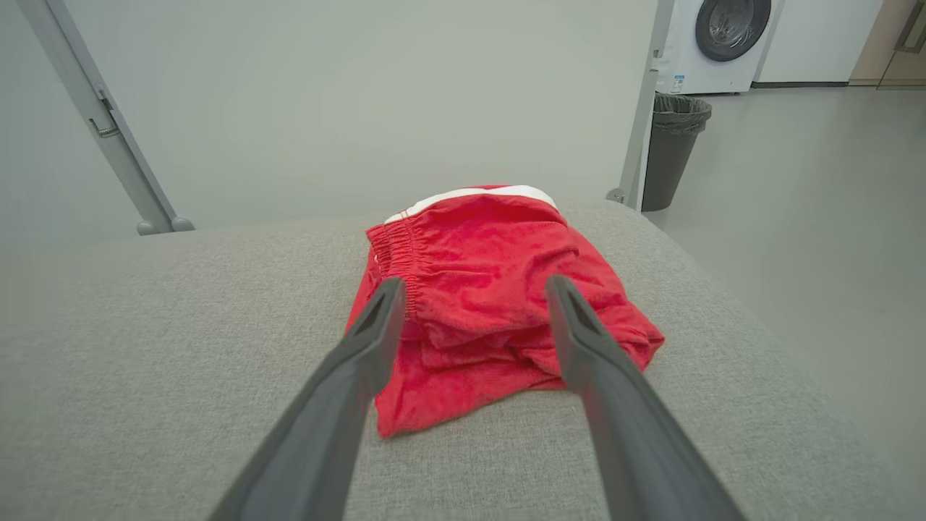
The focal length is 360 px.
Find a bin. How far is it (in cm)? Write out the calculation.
Pixel: (672, 155)
Opposite edges: (672, 199), (683, 96)
Span in pixels = sqrt((683 - 672)**2 + (199 - 96)**2) = 104 px
Real span ~ 29.1 cm
Depth = focal length * real span / span in pixels = 360 * 29.1 / 104 = 100.7 cm
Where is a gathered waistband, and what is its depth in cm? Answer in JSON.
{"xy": [393, 249], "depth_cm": 22.1}
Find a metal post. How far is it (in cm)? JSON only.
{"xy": [101, 124], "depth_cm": 59.0}
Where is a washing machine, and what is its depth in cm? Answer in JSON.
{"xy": [723, 40], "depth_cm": 194.1}
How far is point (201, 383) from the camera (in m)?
0.227
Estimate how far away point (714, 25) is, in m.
1.895
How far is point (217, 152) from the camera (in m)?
0.634
